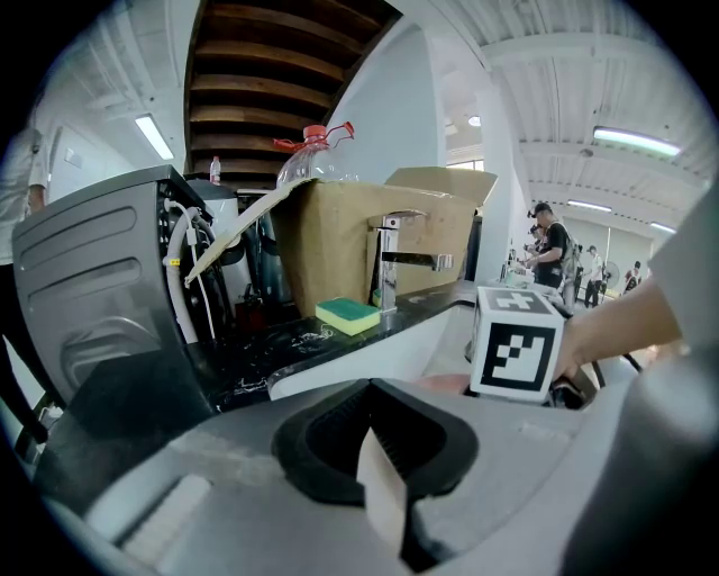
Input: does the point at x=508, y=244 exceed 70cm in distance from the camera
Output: yep
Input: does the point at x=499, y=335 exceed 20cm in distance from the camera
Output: nope
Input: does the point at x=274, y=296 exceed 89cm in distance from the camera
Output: yep
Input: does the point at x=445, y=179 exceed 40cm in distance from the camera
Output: yep
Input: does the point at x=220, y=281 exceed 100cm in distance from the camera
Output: nope
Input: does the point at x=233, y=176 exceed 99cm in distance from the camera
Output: yep
